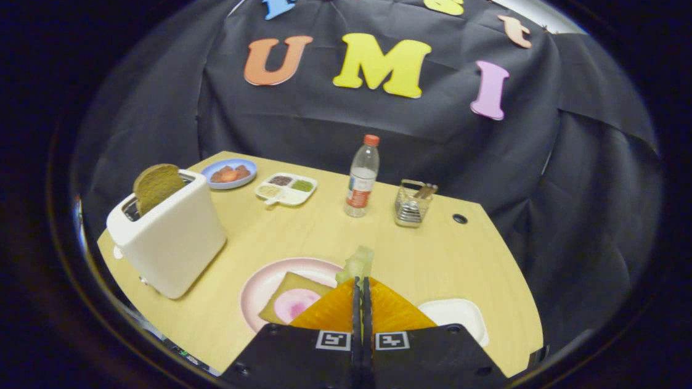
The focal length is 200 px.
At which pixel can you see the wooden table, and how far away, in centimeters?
(402, 244), 42.7 centimeters

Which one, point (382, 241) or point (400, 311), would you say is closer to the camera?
point (400, 311)

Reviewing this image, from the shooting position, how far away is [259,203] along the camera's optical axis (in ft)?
1.70

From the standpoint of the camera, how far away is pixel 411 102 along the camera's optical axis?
657 mm

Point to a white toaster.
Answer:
[170,244]

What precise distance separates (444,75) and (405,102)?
220 mm

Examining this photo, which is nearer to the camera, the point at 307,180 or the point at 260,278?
the point at 260,278

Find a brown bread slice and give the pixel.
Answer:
(156, 186)

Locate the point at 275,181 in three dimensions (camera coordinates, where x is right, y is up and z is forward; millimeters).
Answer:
(-231, 47, 614)

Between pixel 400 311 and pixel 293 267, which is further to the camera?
pixel 293 267

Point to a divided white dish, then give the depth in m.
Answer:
[286,188], 0.584 m

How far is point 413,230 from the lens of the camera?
474mm

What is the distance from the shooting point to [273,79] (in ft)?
2.23

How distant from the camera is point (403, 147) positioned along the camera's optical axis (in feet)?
2.46

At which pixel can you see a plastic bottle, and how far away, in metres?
[360, 176], 0.441 metres

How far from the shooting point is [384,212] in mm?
534

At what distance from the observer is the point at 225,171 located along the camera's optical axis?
23.81 inches

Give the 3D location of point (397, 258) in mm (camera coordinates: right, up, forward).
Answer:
(105, -155, 387)

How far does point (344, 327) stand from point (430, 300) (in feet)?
0.97

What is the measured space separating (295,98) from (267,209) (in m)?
0.54

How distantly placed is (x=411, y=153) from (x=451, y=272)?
1.854ft

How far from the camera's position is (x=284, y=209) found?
51.3 cm

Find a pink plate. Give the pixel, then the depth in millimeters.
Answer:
[259, 283], 274 millimeters
